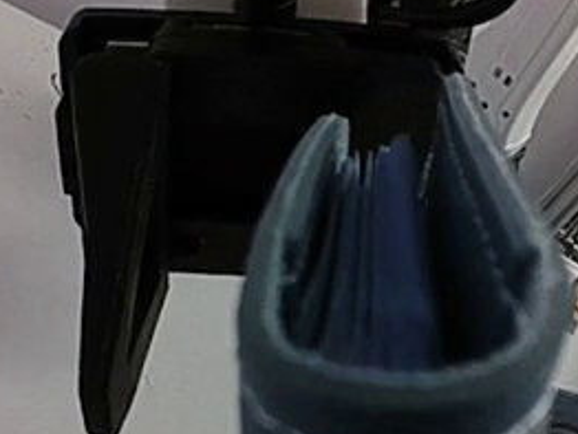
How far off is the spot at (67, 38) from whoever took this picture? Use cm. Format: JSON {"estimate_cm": 17.9}
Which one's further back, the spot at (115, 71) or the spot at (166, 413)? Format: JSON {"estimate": "spot at (166, 413)"}
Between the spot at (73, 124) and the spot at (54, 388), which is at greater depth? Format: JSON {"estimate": "spot at (54, 388)"}
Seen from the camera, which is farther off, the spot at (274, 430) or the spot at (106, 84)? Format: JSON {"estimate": "spot at (106, 84)"}
